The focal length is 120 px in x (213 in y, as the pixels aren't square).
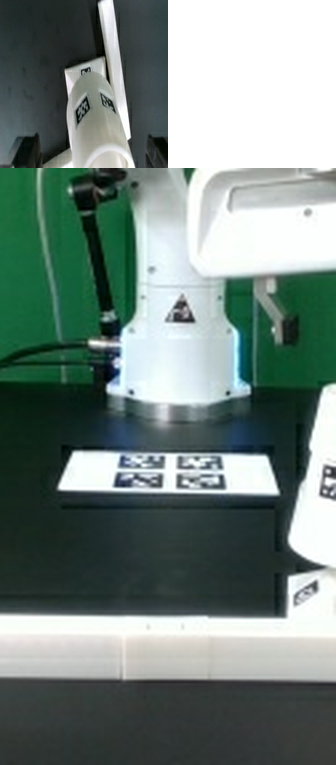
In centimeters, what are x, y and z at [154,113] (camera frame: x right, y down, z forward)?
(16.7, 4.2, 28.4)

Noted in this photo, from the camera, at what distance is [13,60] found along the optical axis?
0.23 m

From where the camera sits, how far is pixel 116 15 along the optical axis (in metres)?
0.24

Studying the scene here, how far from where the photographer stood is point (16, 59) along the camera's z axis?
0.767 feet

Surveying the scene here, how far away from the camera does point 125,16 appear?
242 millimetres

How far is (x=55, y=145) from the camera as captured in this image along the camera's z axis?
0.892ft

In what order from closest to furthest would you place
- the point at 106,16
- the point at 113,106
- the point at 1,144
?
1. the point at 113,106
2. the point at 106,16
3. the point at 1,144

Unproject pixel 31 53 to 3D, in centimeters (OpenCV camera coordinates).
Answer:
(-10.7, -3.2, 23.5)

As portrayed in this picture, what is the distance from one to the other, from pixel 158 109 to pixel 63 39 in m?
0.24

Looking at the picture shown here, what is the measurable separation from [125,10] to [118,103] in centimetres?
10.6

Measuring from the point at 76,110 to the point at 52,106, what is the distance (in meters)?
0.11

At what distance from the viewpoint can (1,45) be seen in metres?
0.23

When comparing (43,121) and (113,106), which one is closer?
(113,106)

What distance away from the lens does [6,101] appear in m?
0.24

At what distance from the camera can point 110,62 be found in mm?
222

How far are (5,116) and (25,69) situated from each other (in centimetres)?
7.4

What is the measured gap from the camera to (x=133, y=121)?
0.28 m

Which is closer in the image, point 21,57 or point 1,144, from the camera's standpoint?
point 21,57

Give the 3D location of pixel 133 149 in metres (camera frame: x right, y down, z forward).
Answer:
(0.118, 0.093, 0.294)

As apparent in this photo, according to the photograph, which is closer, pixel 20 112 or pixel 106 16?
pixel 106 16

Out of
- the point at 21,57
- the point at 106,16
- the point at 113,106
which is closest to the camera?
the point at 113,106

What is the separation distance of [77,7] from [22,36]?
0.11 metres

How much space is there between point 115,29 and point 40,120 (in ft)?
0.61
